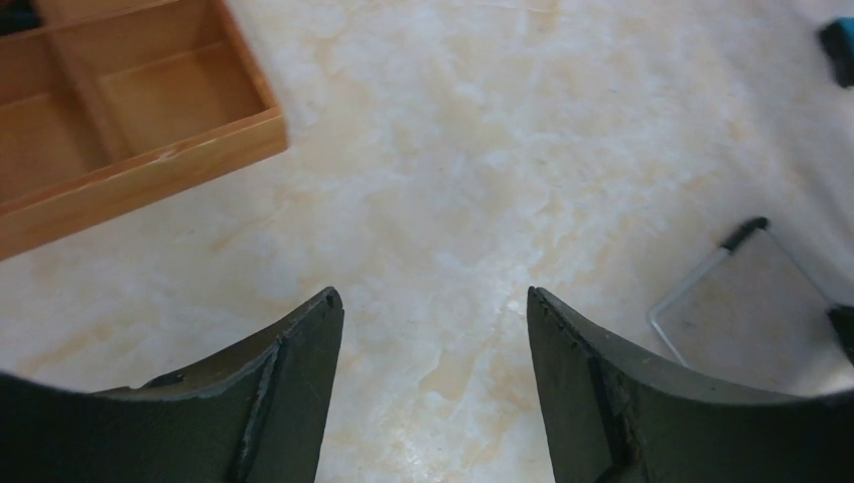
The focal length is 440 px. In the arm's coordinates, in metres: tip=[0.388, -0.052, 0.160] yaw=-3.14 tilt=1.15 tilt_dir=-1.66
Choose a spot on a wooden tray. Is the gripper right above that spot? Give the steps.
Wooden tray: pixel (141, 171)
Spot straight below the gripper: (389, 327)
Gap right in the image ≈ -0.139 m
Gap up in the image ≈ 0.073 m
Image right, in the arm's axes = (cos(yaw), sin(yaw)) = (cos(-3.14), sin(-3.14)) = (-1.000, -0.002)
Image up, in the arm's axes = (-sin(yaw), cos(yaw)) = (0.002, -1.000)
Move = gap right * image right + gap up * image up = -0.139 * (-1.000, -0.002) + 0.073 * (0.002, -1.000) = (0.139, -0.073) m
New position = tip + move = (0.388, -0.052) + (0.139, -0.073) = (0.527, -0.125) m
Length of the move = sqrt(0.139^2 + (-0.073)^2) = 0.157 m
Lined up (within 0.02 m)? 0.157 >= 0.02, so no
